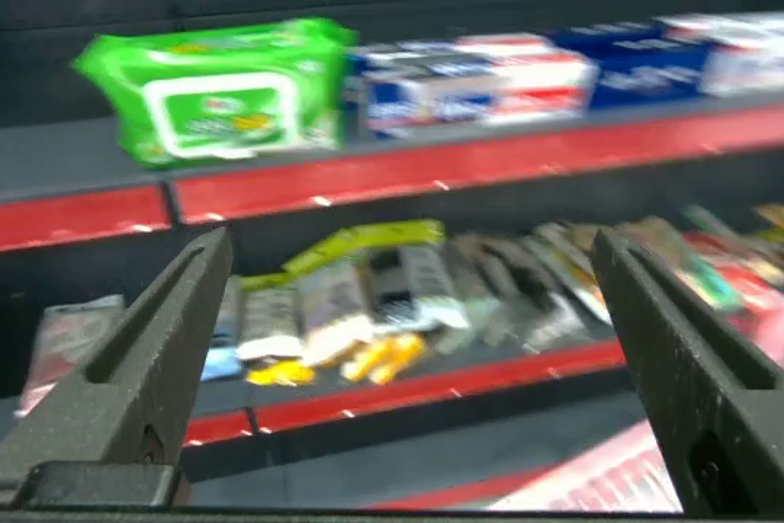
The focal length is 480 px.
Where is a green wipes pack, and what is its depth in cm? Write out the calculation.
Location: (222, 93)
Opposite edges: (113, 103), (340, 83)
Apparent size = sqrt((340 - 113)^2 + (103 - 83)^2) = 228 px
Real size ≈ 18.5 cm
Distance from the camera = focal length * real size / apparent size = 480 * 18.5 / 228 = 38.9 cm
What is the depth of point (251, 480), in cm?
99.1
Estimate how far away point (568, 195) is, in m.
0.911
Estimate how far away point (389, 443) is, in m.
1.031
